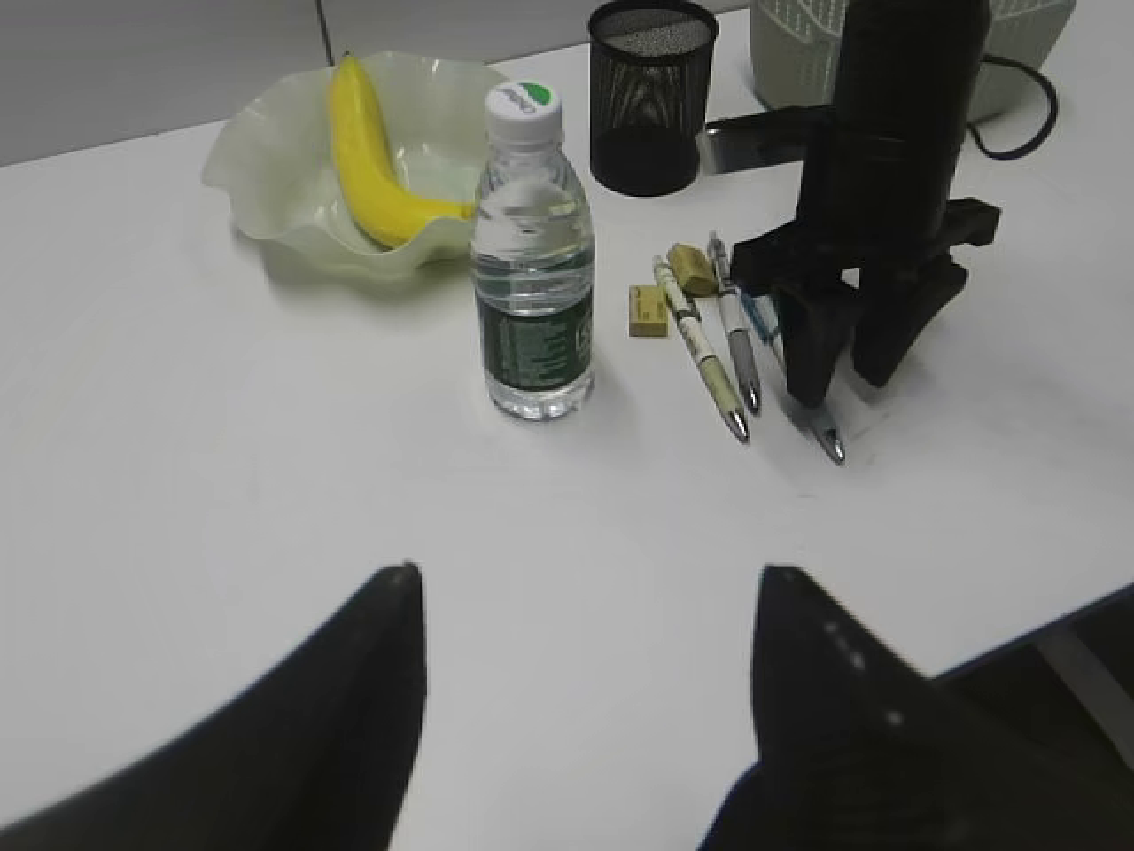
### Which one would leave more free room on a small plate if set down on it, the bottle seen at <534, 238> or the white cap seen at <521, 107>?
the white cap

### If the photo were cut vertically halfway between the white cap seen at <521, 107> and the grey pen seen at <750, 362>, would the white cap seen at <521, 107> be on the right or left piece?
left

### Which of the white cap seen at <521, 107> or the bottle seen at <534, 238> would a compact lightbox more easily hold for photographing?
the white cap

### For an arm entering from the left edge of the camera's view, which of the grey pen seen at <750, 362> or the bottle seen at <534, 238> is first in line?
the bottle

